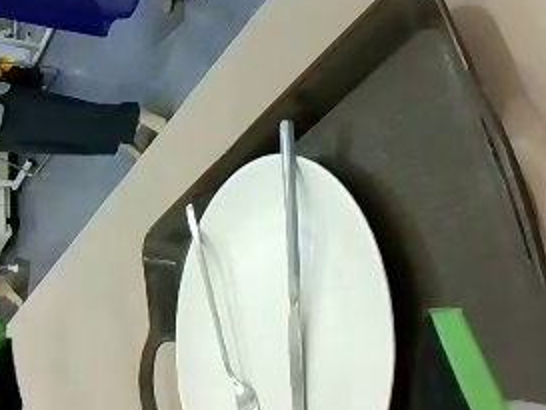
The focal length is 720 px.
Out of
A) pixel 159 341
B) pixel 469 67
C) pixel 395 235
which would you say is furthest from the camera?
pixel 159 341

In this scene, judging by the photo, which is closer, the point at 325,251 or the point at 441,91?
the point at 441,91

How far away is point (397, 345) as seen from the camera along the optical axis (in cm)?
40.8

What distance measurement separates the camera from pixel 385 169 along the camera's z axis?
0.435 metres

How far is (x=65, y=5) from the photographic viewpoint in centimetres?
230.3

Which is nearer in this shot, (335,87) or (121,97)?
(335,87)

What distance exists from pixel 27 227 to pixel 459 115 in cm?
420.2

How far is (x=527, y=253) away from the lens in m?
0.334

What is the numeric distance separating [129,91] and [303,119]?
266.7cm

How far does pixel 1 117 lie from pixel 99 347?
1869 millimetres

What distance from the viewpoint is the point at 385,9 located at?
41.0cm

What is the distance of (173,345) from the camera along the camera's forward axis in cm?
65.3

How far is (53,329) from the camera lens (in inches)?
37.27

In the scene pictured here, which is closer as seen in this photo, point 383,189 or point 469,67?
point 469,67

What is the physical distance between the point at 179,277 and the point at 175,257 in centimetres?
1.8

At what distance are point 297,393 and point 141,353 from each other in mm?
286

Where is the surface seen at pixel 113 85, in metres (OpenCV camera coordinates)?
(-0.729, -0.544, 3.198)

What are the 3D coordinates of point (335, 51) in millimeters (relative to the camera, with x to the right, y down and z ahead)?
(39, -95, 441)

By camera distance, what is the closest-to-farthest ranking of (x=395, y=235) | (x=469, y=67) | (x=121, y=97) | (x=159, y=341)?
(x=469, y=67), (x=395, y=235), (x=159, y=341), (x=121, y=97)

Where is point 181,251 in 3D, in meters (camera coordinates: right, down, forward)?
(-0.080, 0.041, 0.630)

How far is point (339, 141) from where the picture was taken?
47.1cm

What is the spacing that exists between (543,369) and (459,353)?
0.229 meters

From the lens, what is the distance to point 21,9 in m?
2.248
